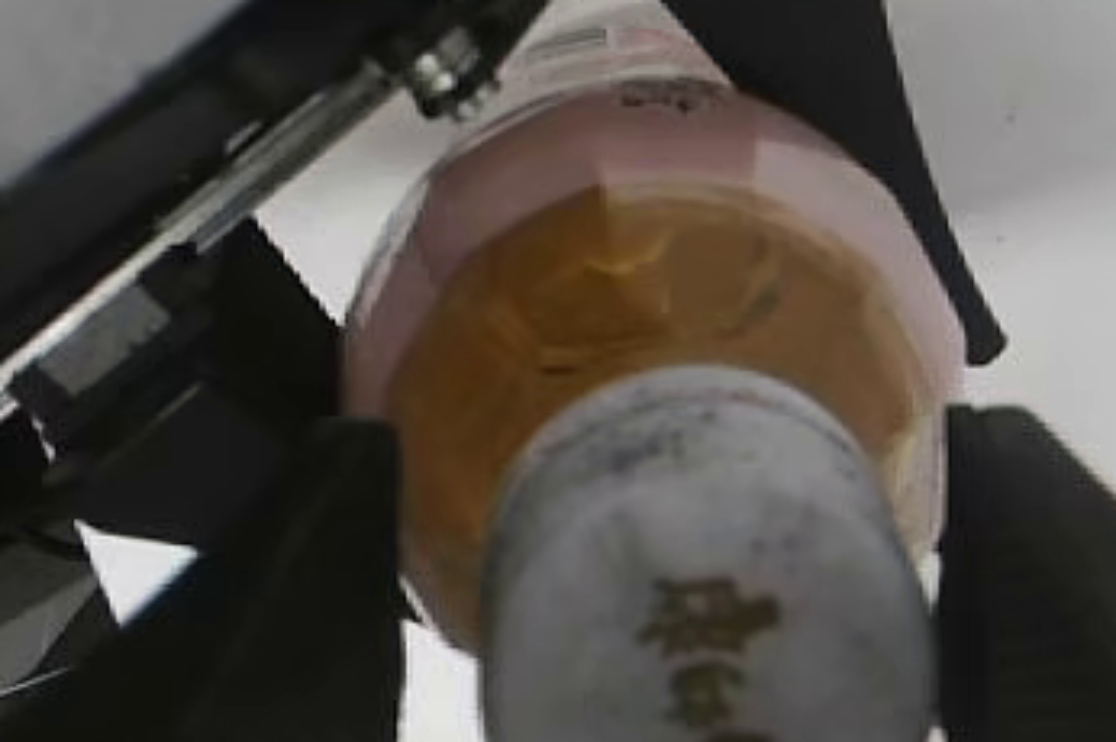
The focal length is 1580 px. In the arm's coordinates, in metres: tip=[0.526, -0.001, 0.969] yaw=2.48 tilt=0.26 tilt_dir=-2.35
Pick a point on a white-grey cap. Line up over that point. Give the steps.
White-grey cap: pixel (698, 666)
Going straight down, the gripper lands at: (680, 533)
Offset right in the image ≈ 0.000 m
Offset up in the image ≈ 0.001 m
Image right, in the arm's axes = (cos(yaw), sin(yaw)) = (cos(2.48), sin(2.48)) = (-0.789, 0.614)
Image up, in the arm's axes = (-sin(yaw), cos(yaw)) = (-0.614, -0.789)
Move = offset right * image right + offset up * image up = 0.000 * (-0.789, 0.614) + 0.001 * (-0.614, -0.789) = (-0.001, -0.001) m
Target = tip + move = (0.526, -0.001) + (-0.001, -0.001) = (0.525, -0.002) m
Length of the move = sqrt((-0.001)^2 + (-0.001)^2) = 0.001 m
Already lined up (within 0.02 m)? 0.001 < 0.02, so yes
